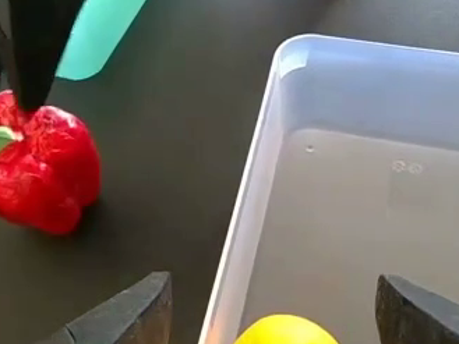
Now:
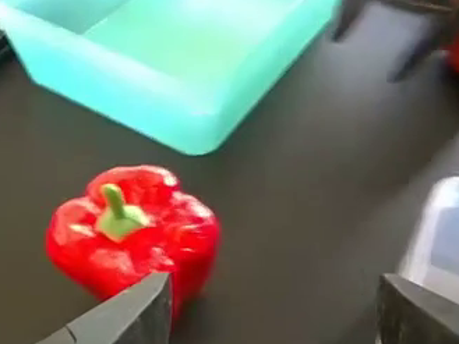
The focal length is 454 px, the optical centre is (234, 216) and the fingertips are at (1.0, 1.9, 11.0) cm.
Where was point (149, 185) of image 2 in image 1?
[14, 106]
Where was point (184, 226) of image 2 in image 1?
[49, 131]
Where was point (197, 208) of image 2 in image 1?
[60, 115]
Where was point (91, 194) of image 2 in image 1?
out of view
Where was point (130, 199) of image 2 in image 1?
out of view
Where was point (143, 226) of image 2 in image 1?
[11, 140]
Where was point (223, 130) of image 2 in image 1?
[106, 49]
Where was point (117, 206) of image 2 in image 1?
out of view
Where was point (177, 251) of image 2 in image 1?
[48, 154]
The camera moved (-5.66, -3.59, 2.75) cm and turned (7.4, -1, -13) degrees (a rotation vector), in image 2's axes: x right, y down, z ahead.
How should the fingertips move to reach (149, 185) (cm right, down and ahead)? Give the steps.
In image 1: (14, 106)
Lens distortion: small
With the camera's turn undone = (14, 106) rotated by (-7.4, 1, 13) degrees = (52, 123)
Shift in x = 52 - 149 = -97 px
Pixels from centre = 52 - 234 = -182 px
Depth = (focal length * move right - pixels from centre * move ahead) / shift = (454 * (-5.66) - (-182) * 2.75) / (-97) = (-2569.64 - (-500.5)) / (-97) = -2069.14 / (-97) = 21.3 cm
Right of the camera = (x - centre x) * depth / focal length = (149 - 234) * 21.3 / 454 = -4.0 cm
Down from the camera = (y - centre y) * depth / focal length = (185 - 216) * 21.3 / 454 = -1.5 cm
Offset = (right, down, depth) - fingertips = (-4.0, -1.5, 21.3) - (1.0, 1.9, 11.0) = (-5.0, -3.4, 10.3) cm
If I closed now, would that point be between the fingertips? no
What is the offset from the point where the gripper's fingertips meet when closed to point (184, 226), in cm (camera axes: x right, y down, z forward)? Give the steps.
In image 1: (49, 131)
Lens distortion: small
With the camera's turn undone = (49, 131) rotated by (-7.4, 1, 13) degrees = (79, 153)
Shift in x = 79 - 184 = -105 px
Pixels from centre = 79 - 234 = -155 px
Depth = (focal length * move right - pixels from centre * move ahead) / shift = (454 * (-5.66) - (-155) * 2.75) / (-105) = (-2569.64 - (-426.25)) / (-105) = -2143.39 / (-105) = 20.4 cm
Right of the camera = (x - centre x) * depth / focal length = (184 - 234) * 20.4 / 454 = -2.2 cm
Down from the camera = (y - centre y) * depth / focal length = (226 - 216) * 20.4 / 454 = 0.4 cm
Offset = (right, down, depth) - fingertips = (-2.2, 0.4, 20.4) - (1.0, 1.9, 11.0) = (-3.2, -1.5, 9.4) cm
If I closed now, would that point be between the fingertips? no
